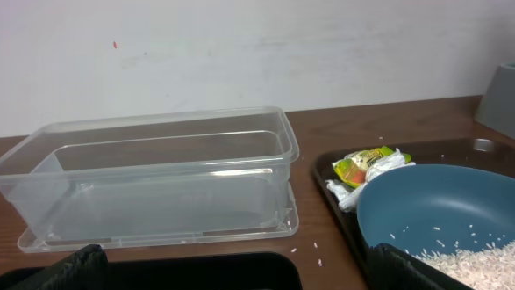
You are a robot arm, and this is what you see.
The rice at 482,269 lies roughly 28.3 centimeters from the fingertips.
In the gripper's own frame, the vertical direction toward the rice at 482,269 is down.
